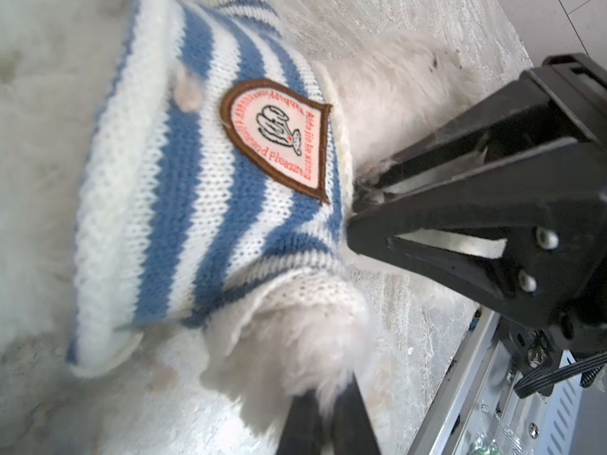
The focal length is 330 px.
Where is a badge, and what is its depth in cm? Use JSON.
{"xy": [274, 123], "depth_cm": 9.9}
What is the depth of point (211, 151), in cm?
8.3
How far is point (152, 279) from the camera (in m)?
0.078
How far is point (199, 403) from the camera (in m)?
0.156
